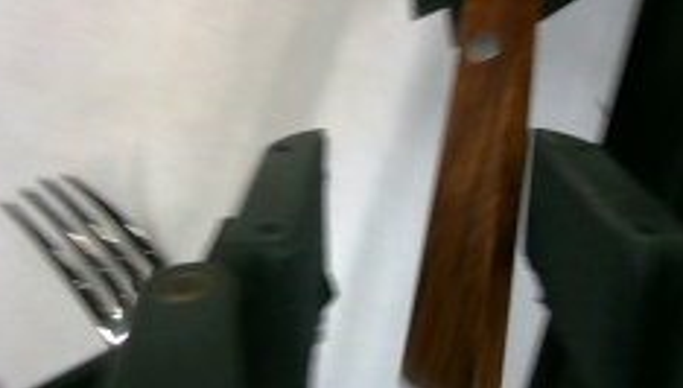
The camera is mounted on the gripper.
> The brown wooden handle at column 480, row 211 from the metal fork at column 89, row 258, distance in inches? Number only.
4.8
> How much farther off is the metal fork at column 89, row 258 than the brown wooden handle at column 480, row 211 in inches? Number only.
3.3
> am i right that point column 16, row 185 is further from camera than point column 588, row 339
Yes.
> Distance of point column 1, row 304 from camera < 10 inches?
Yes.
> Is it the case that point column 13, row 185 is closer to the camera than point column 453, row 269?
No.
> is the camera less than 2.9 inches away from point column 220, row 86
No.
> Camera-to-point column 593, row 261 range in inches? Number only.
3.0
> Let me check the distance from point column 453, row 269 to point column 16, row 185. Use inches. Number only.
5.2
